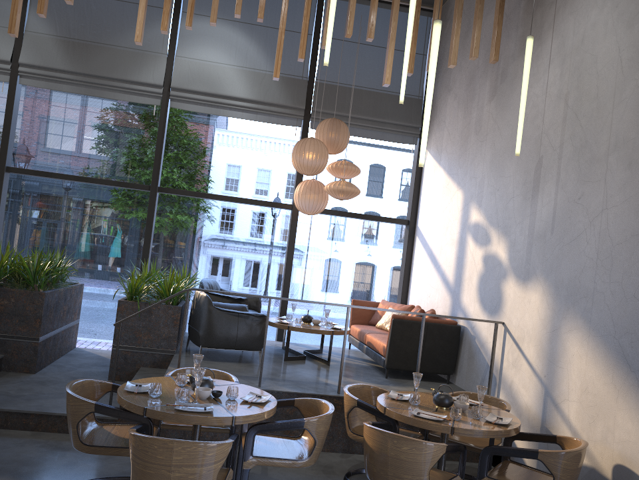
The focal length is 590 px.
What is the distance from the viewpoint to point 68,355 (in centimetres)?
761

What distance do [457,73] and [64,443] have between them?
21.3 feet

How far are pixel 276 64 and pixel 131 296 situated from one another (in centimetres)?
306

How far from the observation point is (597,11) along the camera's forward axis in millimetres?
5003

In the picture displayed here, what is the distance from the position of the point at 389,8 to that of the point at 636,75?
5.38 m

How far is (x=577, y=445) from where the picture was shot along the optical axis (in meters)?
4.16

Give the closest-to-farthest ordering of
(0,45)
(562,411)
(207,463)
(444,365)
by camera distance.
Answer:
(207,463) < (562,411) < (444,365) < (0,45)

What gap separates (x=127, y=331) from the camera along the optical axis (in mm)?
6600

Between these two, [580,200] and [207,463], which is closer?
[207,463]

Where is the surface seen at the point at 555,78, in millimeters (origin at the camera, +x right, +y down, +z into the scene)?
(2204, -1502, 5536)

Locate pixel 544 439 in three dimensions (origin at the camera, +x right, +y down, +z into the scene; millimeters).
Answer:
(1667, 1475, 4377)

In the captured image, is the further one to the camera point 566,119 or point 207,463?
point 566,119

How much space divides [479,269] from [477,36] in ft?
8.27

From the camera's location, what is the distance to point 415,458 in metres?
3.65

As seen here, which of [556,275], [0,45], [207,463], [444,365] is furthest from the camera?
[0,45]

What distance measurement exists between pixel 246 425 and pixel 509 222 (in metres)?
3.39

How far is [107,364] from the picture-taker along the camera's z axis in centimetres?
737

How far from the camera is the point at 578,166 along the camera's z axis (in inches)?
196

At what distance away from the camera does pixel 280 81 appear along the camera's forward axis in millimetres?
8766

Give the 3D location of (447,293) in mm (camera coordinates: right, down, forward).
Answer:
(1621, 673, 7460)

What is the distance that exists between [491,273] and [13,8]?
17.8 feet

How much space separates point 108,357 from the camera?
778cm

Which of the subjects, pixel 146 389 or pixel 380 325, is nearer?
pixel 146 389
